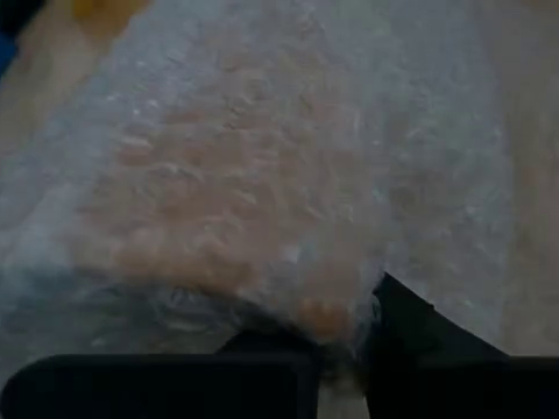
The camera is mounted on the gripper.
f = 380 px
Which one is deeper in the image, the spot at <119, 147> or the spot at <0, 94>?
spot at <0, 94>
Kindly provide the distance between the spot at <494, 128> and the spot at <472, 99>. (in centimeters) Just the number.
1.4
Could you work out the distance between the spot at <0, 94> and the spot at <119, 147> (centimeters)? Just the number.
35.9
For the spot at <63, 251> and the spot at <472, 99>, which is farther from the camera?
spot at <472, 99>
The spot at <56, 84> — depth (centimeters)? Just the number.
30.0
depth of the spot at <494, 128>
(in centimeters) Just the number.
13.4
